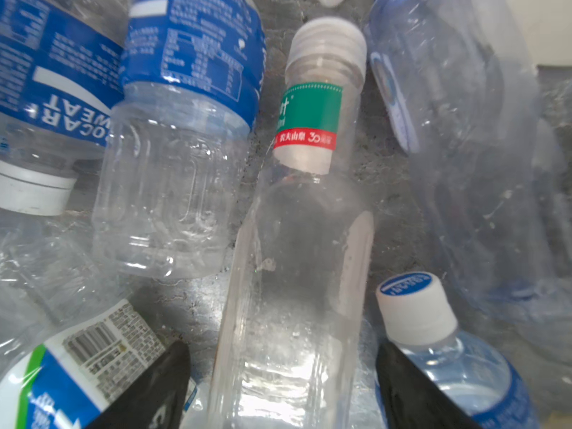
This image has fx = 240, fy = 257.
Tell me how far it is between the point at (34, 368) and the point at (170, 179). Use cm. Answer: About 9.1 cm.
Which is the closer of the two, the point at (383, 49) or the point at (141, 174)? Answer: The point at (141, 174).
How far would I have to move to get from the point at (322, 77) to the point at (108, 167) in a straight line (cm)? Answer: About 9.9 cm.
